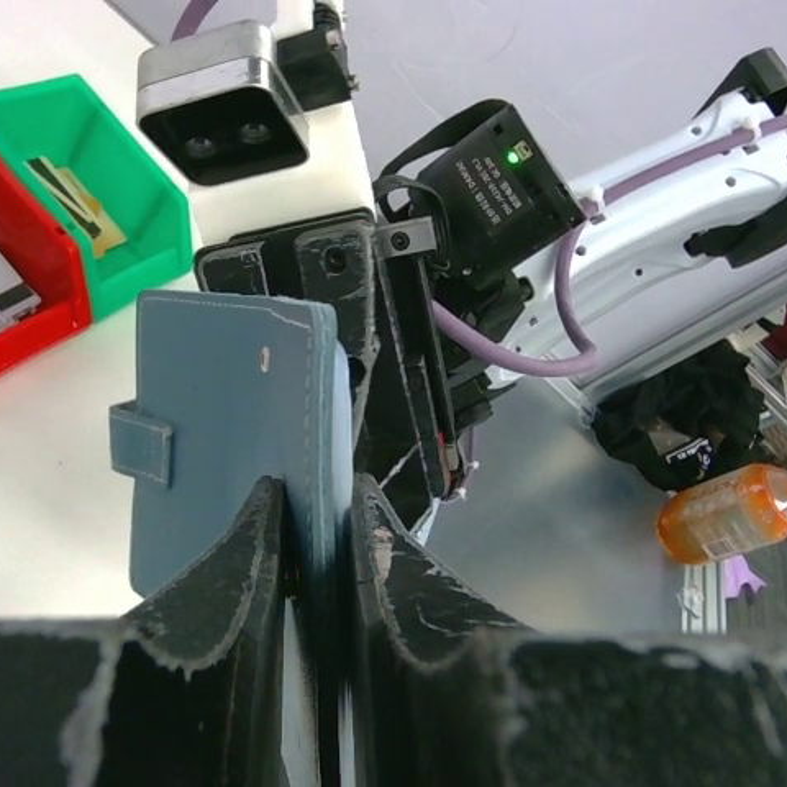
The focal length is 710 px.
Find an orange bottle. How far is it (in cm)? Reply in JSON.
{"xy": [738, 512], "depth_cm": 83.7}
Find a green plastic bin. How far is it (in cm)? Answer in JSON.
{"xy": [43, 118], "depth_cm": 57.7}
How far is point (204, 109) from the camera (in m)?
0.195
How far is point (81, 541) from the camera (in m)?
0.490
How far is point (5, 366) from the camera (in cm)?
48.5
